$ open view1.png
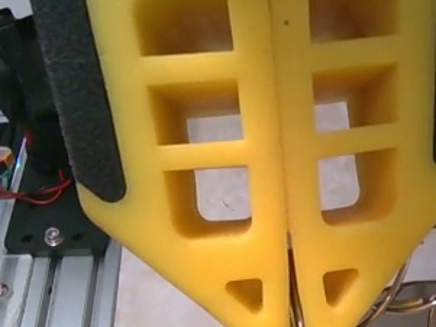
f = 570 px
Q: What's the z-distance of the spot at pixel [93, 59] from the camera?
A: 6.7 cm.
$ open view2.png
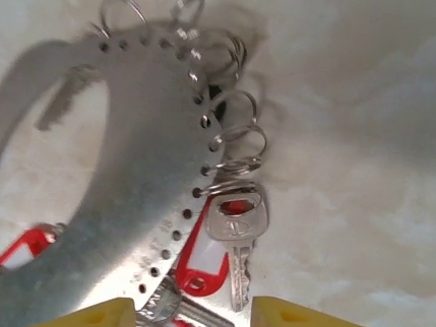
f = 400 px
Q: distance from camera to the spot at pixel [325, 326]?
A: 7.5 cm.
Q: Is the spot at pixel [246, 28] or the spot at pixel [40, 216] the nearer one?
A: The spot at pixel [246, 28].
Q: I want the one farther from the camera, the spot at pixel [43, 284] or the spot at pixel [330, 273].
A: The spot at pixel [43, 284].
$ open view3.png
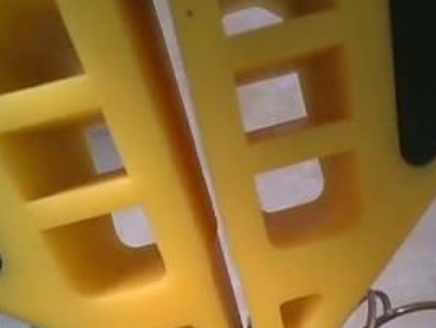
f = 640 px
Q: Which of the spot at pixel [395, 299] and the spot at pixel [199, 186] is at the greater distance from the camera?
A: The spot at pixel [395, 299].
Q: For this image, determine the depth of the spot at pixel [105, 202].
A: 6.7 cm.
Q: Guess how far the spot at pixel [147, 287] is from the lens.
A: 7.1 cm.
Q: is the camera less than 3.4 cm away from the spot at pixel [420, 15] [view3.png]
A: No.
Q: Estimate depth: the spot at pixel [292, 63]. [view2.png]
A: 15.9 cm.
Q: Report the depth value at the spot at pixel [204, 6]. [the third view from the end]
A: 7.1 cm.
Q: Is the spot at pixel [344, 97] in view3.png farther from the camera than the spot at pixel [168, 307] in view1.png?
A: No.
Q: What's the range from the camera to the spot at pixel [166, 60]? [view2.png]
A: 16.8 cm.
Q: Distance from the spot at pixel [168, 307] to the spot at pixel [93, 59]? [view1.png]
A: 35.0 cm.
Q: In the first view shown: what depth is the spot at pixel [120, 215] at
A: 7.4 cm.
